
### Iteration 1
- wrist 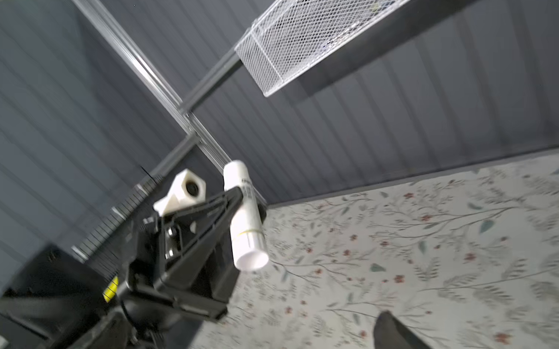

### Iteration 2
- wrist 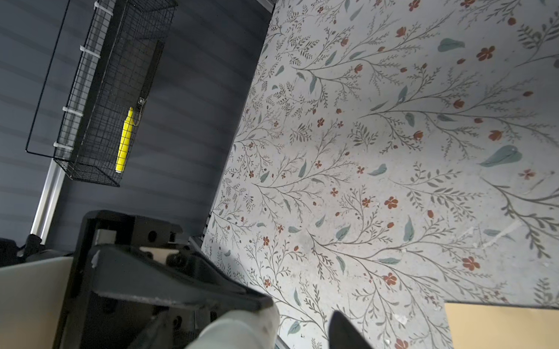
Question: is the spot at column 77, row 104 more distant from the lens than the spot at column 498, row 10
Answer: yes

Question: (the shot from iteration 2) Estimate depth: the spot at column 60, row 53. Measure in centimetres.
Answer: I'd estimate 47.4 centimeters.

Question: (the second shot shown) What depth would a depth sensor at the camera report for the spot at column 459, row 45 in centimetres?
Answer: Looks like 36.2 centimeters.

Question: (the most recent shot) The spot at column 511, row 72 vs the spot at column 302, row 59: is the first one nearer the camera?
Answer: yes

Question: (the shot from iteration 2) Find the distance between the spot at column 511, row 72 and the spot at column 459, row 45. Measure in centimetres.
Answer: Best guess: 7.3 centimeters.

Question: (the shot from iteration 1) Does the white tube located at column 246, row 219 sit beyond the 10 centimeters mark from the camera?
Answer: yes

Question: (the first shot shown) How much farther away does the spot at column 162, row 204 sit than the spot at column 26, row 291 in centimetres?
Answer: The spot at column 162, row 204 is 9.1 centimeters farther back.

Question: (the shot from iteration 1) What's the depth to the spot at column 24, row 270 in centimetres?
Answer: It's about 16.8 centimeters away.

